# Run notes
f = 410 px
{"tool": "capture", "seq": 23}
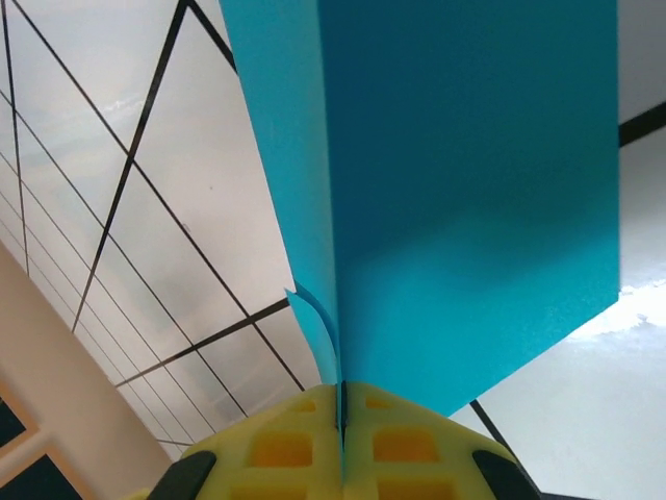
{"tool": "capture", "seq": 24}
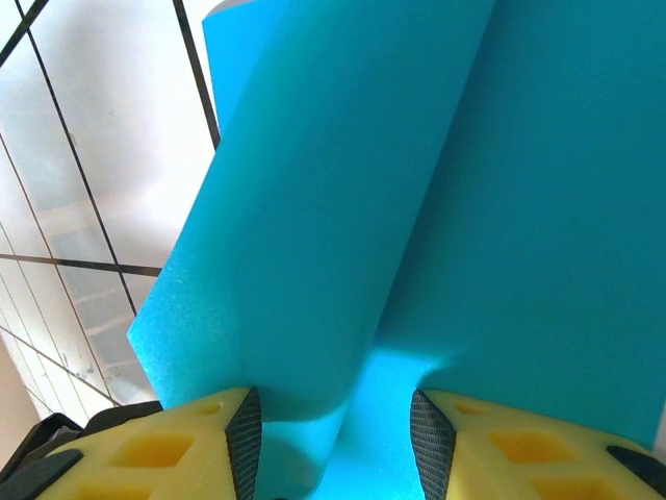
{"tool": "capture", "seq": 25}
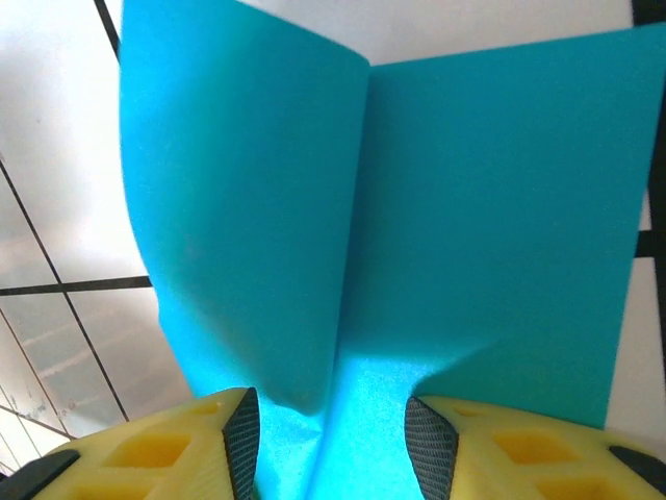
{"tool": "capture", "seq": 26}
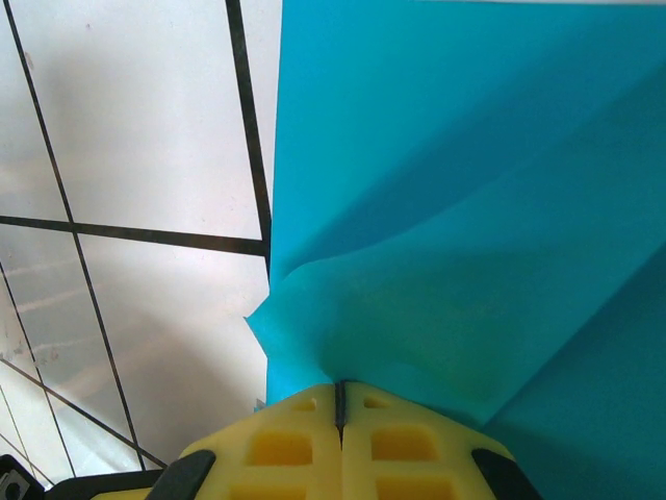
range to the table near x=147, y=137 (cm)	10.8
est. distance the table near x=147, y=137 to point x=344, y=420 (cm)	8.7
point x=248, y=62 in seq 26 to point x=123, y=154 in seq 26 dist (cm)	5.7
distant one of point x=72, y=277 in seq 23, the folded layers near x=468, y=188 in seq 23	point x=72, y=277 in seq 23
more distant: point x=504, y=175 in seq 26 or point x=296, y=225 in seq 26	point x=296, y=225 in seq 26
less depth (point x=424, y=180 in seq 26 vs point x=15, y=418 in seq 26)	point x=424, y=180 in seq 26
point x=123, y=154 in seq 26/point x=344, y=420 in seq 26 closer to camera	point x=344, y=420 in seq 26
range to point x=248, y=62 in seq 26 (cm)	8.2
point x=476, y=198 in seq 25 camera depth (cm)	6.6
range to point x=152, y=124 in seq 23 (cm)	17.4
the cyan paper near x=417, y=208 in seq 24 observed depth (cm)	7.1
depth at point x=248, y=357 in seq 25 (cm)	10.4
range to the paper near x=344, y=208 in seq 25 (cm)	7.5
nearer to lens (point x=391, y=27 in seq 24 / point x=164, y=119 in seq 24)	point x=391, y=27 in seq 24
